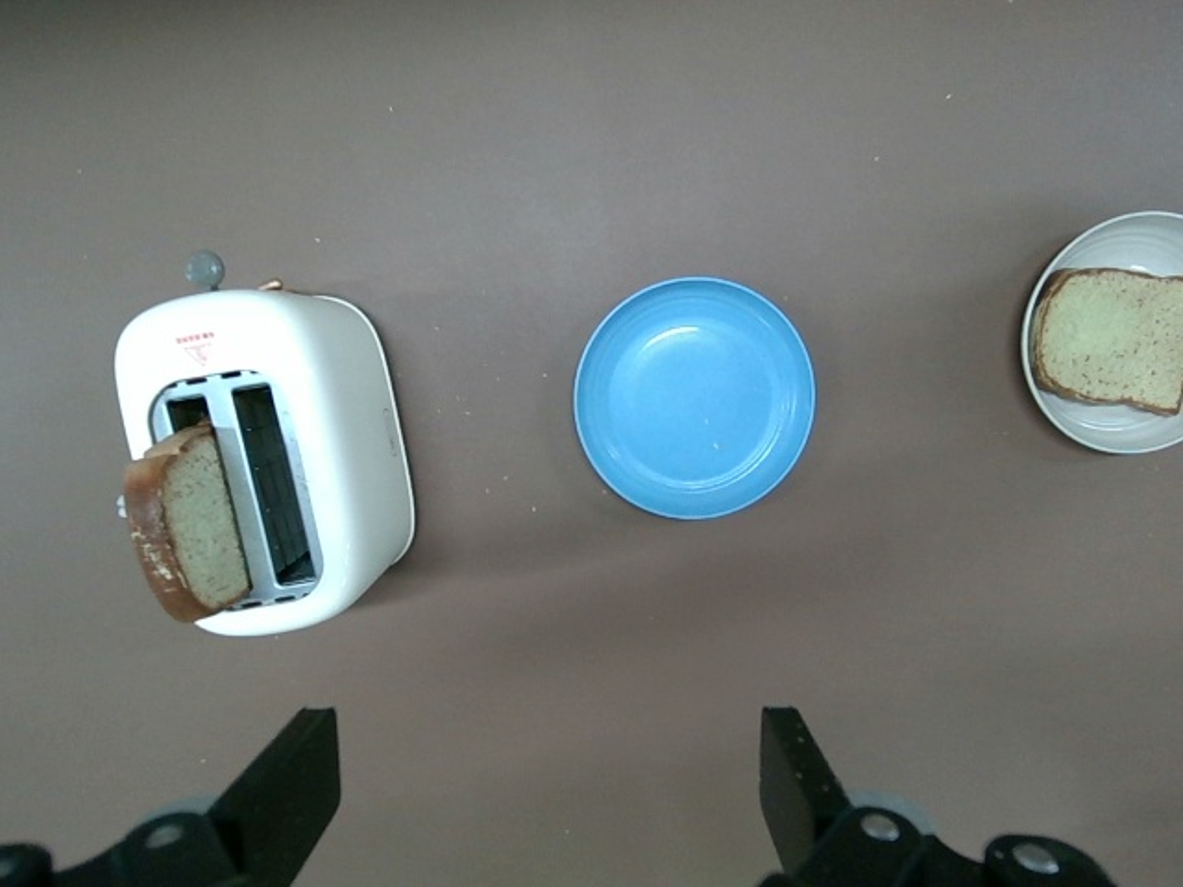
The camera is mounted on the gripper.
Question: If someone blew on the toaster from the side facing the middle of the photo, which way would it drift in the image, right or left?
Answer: left

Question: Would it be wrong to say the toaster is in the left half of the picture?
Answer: no

